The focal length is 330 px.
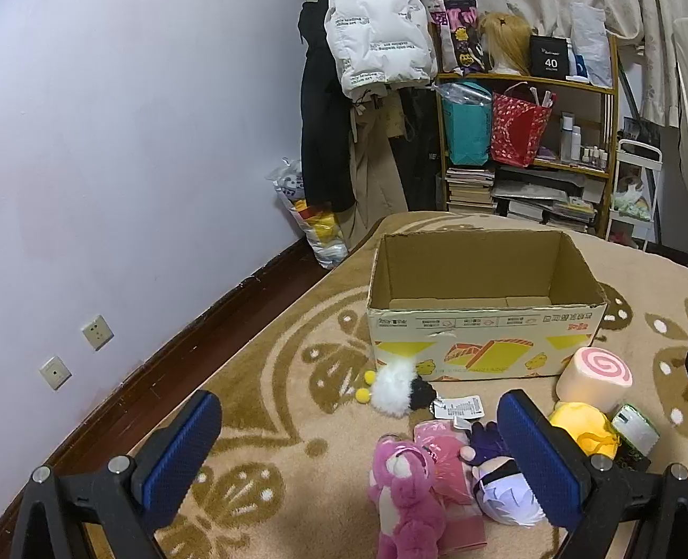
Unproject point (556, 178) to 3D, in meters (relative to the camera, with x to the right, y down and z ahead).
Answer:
(0.816, -0.406, 1.035)

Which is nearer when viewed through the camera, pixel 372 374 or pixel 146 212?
pixel 372 374

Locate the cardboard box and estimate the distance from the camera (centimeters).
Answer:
(481, 345), 29.7 centimeters

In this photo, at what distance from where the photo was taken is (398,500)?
0.194 metres

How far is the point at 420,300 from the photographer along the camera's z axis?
454mm

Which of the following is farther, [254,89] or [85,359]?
[254,89]

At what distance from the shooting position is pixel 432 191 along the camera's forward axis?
1315mm

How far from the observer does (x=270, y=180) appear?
1237 mm

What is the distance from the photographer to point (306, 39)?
3.098 ft

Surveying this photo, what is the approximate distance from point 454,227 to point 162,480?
68.7 centimetres

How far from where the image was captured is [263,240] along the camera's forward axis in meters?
1.347

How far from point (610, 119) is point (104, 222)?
180.0 centimetres

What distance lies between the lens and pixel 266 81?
1128 mm

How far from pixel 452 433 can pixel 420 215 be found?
1.899 ft

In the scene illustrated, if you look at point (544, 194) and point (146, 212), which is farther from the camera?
point (544, 194)

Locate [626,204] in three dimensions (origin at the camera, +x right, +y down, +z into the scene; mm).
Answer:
(1030, -298, 849)

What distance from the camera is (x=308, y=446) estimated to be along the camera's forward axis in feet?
0.981

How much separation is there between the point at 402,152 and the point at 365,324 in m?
0.995
